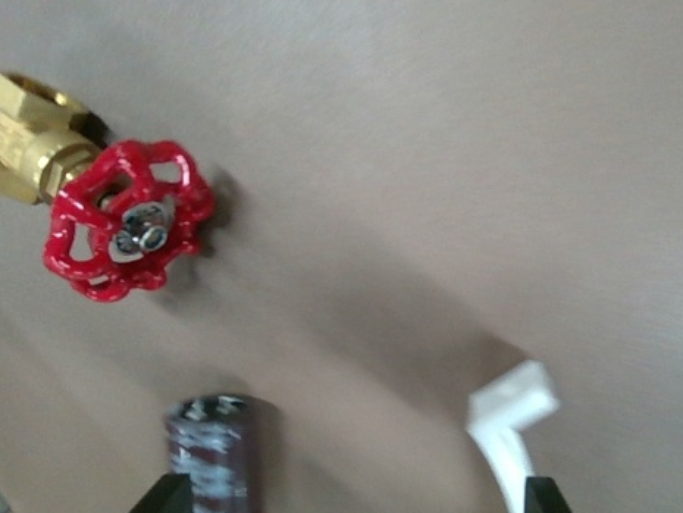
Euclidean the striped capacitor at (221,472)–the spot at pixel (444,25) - 6 inches.
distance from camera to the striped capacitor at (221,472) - 7 inches.
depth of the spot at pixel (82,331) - 8 inches.
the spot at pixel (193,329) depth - 8 inches.
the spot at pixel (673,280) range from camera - 6 inches.
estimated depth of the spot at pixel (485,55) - 7 inches.
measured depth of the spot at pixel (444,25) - 7 inches.
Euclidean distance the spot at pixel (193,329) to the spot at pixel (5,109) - 3 inches.
